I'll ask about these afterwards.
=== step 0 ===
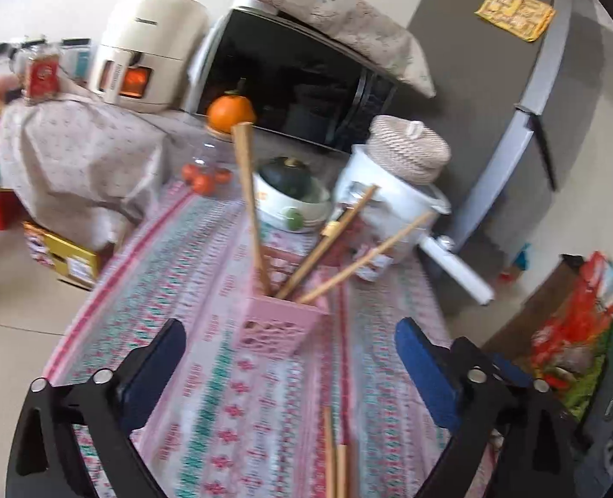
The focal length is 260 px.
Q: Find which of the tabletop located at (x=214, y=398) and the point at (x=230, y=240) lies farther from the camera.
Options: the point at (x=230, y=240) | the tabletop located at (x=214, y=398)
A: the point at (x=230, y=240)
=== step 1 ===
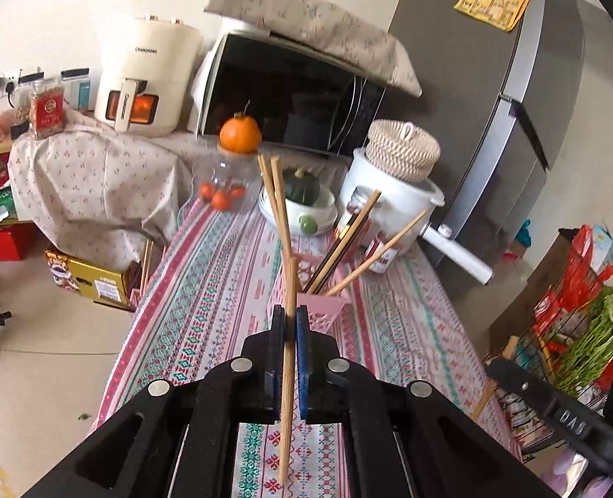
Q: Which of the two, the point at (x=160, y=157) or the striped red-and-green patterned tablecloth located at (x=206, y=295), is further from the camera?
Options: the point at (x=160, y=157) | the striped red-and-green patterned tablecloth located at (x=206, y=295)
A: the point at (x=160, y=157)
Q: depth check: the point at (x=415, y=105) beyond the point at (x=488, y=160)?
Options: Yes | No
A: Yes
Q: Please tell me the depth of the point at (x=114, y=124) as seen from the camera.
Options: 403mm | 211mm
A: 403mm
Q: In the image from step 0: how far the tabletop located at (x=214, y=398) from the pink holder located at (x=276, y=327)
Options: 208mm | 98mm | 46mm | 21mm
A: 98mm
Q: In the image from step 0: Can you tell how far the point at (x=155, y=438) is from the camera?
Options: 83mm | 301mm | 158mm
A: 158mm
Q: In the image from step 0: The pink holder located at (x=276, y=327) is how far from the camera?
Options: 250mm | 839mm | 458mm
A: 250mm
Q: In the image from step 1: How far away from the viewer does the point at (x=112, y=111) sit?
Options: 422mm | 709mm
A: 422mm
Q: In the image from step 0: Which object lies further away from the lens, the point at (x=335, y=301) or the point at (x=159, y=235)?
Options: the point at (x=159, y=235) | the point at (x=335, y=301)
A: the point at (x=335, y=301)
